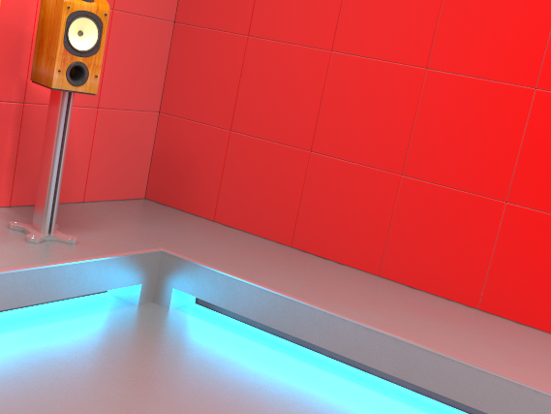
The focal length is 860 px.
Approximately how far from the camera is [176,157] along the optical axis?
4.77 metres

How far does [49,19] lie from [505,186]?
2.06 metres

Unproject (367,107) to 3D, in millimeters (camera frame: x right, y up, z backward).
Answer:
(437, 475, -4149)

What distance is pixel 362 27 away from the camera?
13.6 feet

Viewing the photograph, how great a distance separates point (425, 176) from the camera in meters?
4.02

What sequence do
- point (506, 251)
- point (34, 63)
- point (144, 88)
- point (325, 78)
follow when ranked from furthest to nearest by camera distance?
point (144, 88) > point (325, 78) > point (506, 251) > point (34, 63)

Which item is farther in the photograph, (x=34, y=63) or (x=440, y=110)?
(x=440, y=110)

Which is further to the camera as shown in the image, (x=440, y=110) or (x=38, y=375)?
(x=440, y=110)

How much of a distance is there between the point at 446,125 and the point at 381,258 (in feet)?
2.29

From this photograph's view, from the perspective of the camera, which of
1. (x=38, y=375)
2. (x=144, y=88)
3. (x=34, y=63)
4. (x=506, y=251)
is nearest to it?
(x=38, y=375)

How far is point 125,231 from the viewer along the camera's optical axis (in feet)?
13.2

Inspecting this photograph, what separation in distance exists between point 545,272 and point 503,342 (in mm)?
456

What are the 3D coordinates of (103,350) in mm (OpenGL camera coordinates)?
(-648, -539, -3185)

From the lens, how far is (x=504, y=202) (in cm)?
383

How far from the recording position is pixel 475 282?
3.91 m

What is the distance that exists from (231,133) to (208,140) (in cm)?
16

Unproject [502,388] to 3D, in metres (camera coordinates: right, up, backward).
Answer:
(0.80, -0.64, -3.06)

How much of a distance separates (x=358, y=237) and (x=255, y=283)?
0.81 meters

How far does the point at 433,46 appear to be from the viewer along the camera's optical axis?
3969 millimetres

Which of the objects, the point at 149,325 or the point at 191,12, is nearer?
the point at 149,325

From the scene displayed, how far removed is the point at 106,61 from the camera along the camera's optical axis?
4.35 metres

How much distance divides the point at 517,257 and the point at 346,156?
3.10ft

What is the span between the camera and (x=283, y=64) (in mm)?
4382
